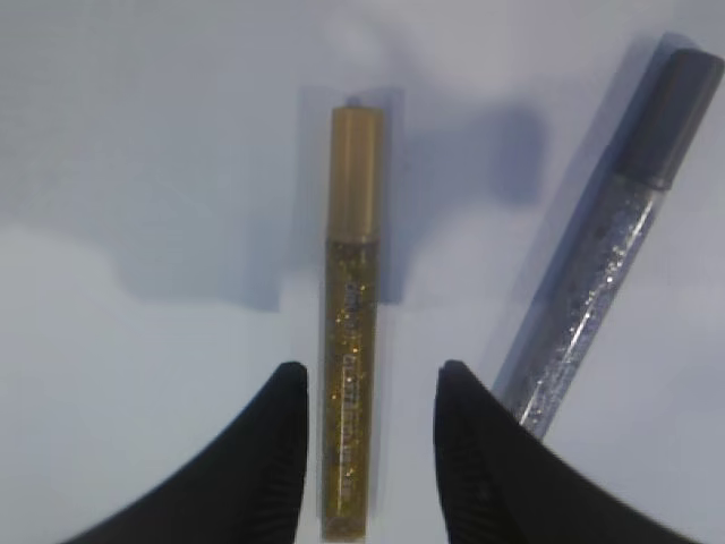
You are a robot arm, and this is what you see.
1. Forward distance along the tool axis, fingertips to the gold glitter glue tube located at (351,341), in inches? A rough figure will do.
1 inch in the pointing direction.
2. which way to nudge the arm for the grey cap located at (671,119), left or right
Right, as far as I can tell.
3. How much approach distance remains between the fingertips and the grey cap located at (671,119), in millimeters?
39 millimeters forward.
